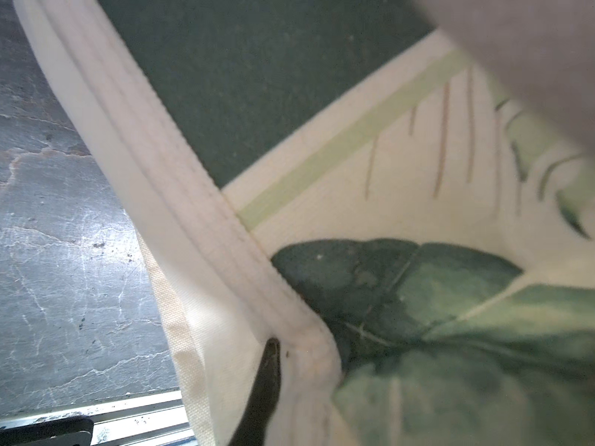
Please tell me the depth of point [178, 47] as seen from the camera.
2.4 in

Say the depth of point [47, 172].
5.4 in

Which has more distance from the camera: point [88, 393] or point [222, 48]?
point [88, 393]

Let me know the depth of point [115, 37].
2.4 in

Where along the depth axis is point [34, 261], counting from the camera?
5.7 in

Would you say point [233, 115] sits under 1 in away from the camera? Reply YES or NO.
NO

